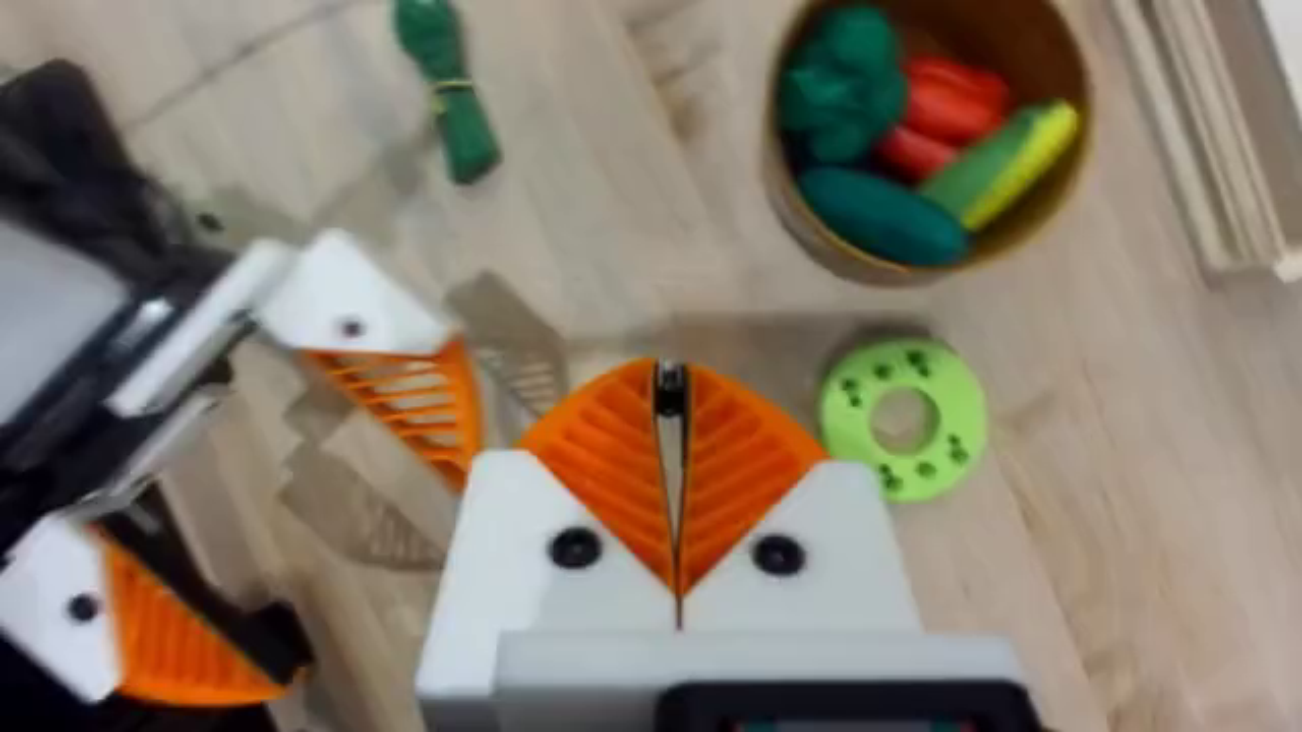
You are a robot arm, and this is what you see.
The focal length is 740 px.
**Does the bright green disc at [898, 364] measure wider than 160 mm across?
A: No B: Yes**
A

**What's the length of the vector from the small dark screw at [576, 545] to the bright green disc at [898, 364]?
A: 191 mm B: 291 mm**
B

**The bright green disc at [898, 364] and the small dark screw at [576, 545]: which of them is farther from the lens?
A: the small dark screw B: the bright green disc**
B

